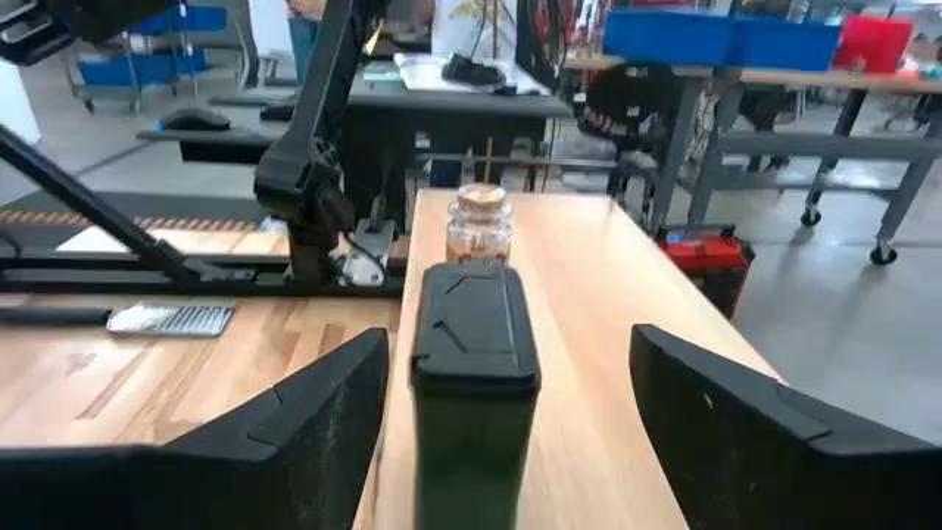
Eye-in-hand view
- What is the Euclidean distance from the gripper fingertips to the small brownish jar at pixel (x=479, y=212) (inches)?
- ~7 inches
